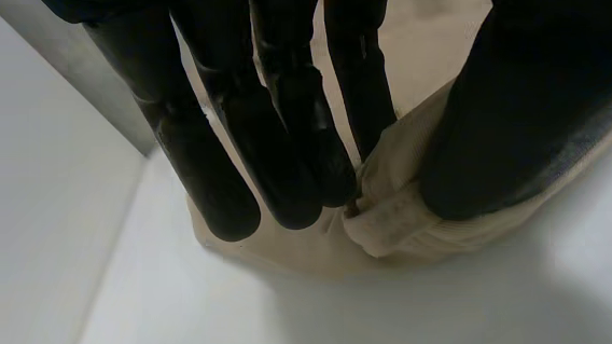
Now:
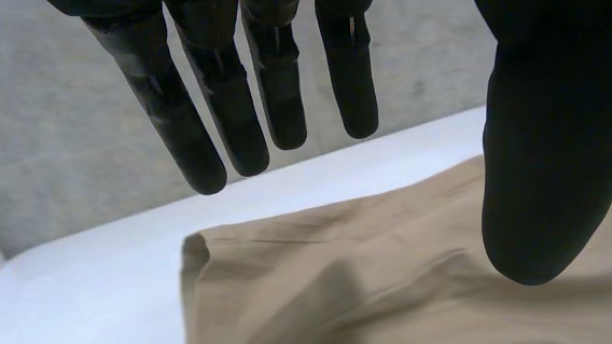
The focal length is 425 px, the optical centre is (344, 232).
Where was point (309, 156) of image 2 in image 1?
out of view
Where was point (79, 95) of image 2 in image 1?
out of view
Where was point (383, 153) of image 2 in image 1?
out of view
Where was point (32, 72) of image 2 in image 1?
out of view
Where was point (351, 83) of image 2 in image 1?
moved
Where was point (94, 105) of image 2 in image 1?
out of view
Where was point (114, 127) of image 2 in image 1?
out of view
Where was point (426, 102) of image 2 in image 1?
out of view
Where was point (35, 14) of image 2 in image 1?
out of view
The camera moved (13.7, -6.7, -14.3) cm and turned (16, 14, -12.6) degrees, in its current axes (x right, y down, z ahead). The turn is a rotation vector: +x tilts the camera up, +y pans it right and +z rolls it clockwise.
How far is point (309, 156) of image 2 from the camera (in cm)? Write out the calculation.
Same point in image 1: out of view, so can't triangulate
Depth by eye ≈ 80.5 cm
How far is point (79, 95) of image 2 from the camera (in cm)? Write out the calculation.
Same point in image 1: out of view, so can't triangulate
Depth by eye ≈ 64.7 cm
